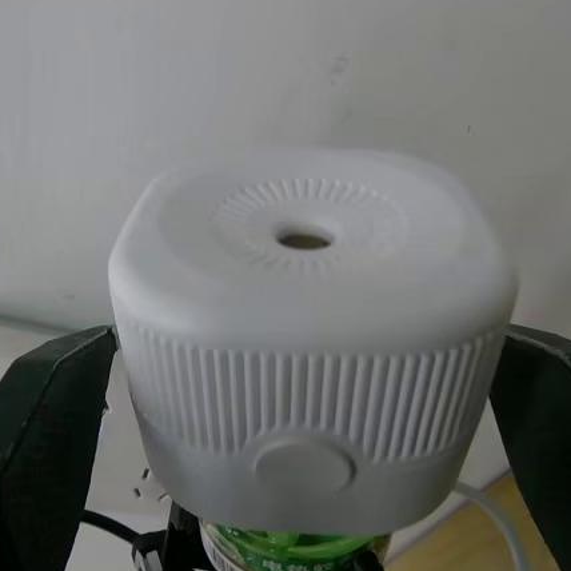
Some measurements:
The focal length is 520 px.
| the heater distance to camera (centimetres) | 6 |
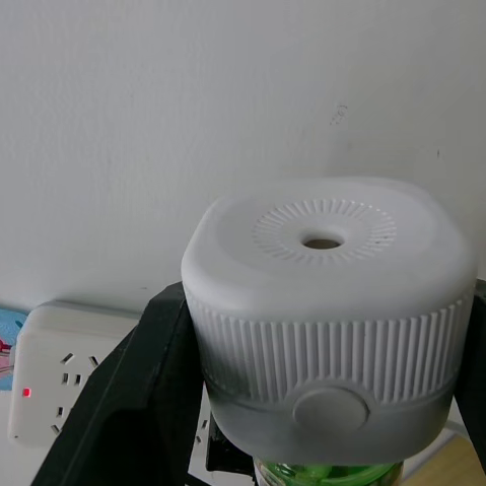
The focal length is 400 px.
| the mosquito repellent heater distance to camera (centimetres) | 6 |
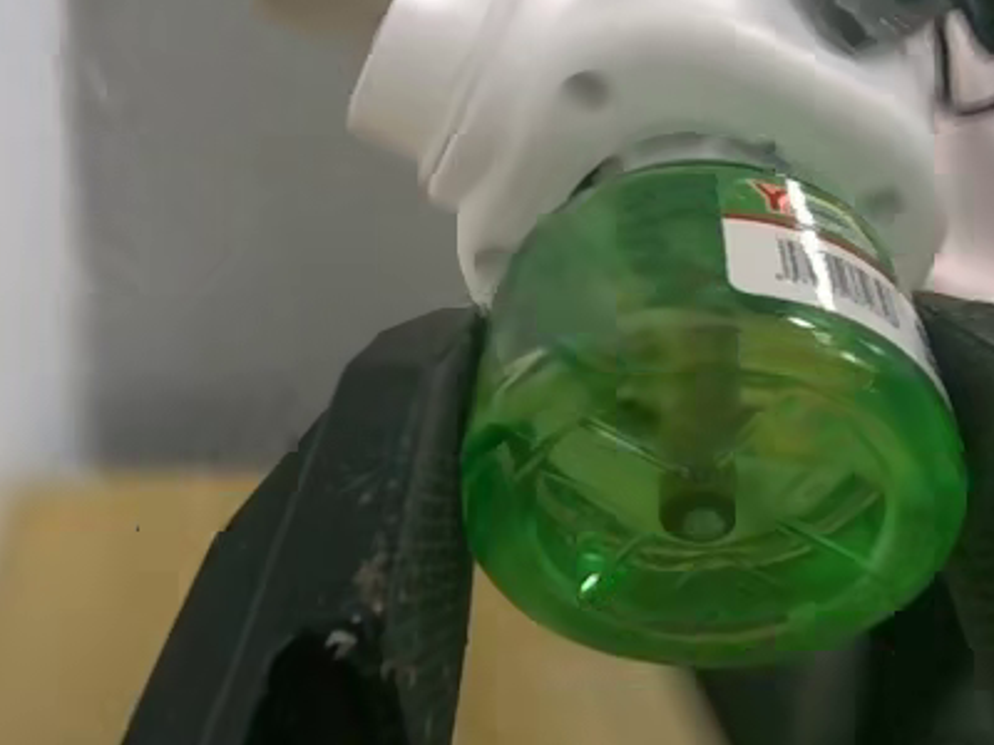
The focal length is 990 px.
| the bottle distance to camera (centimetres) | 8 |
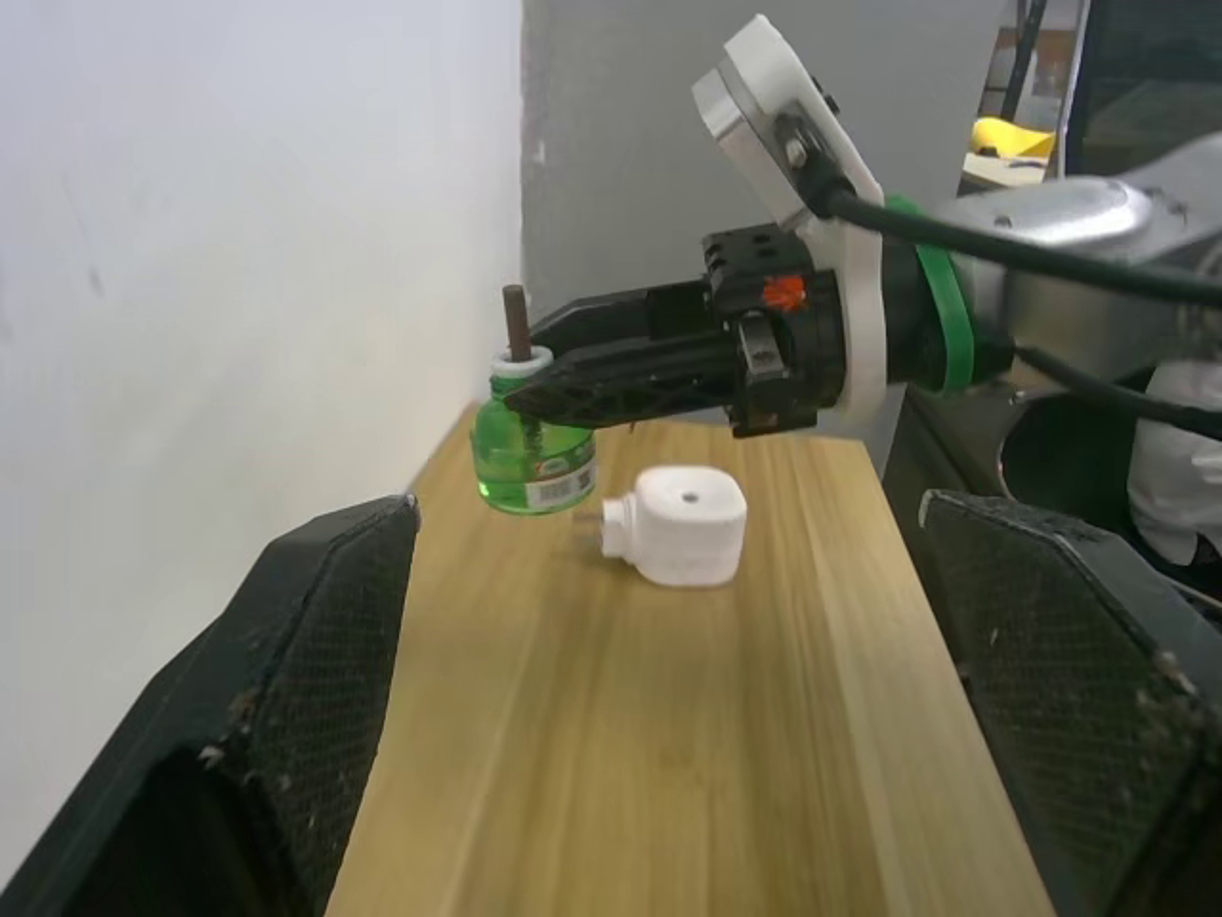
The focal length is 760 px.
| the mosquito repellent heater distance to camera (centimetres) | 37 |
